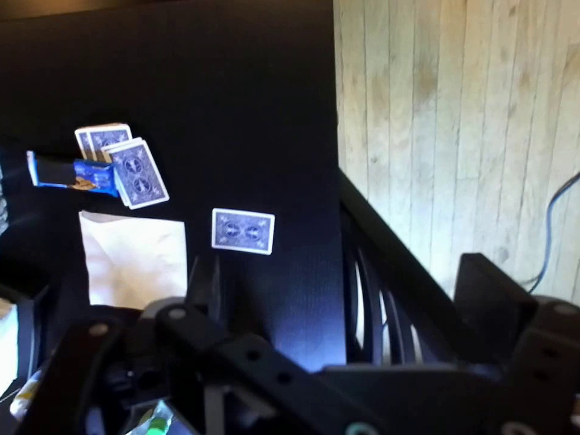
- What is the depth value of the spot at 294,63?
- Close to 54.5 cm.
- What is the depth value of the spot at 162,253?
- Close to 66.6 cm.
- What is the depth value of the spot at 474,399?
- Close to 9.1 cm.
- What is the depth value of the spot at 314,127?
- Close to 57.5 cm.
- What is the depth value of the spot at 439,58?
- Close to 123.2 cm.
